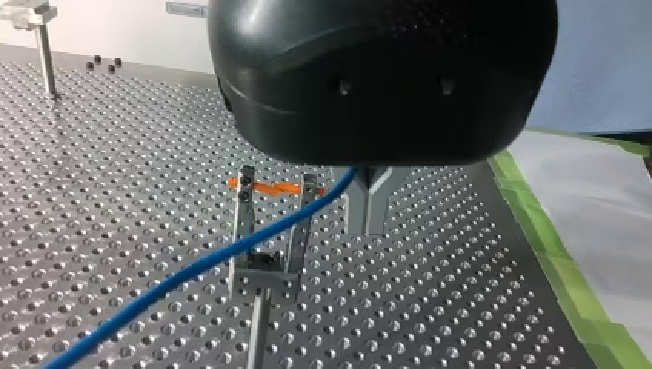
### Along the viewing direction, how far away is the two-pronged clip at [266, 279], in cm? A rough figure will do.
20cm

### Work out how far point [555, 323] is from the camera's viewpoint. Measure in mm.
385mm

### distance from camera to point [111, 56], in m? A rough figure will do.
0.74m

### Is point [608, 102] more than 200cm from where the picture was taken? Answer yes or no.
no

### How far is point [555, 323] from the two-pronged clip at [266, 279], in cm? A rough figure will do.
29cm

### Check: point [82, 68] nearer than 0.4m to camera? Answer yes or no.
no

